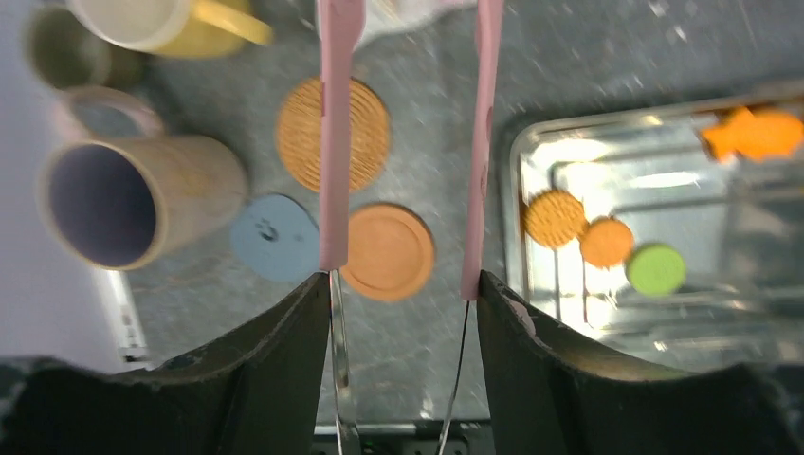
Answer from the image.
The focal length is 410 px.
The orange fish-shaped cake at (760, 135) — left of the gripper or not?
No.
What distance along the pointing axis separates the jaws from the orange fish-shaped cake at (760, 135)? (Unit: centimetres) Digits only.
16.0
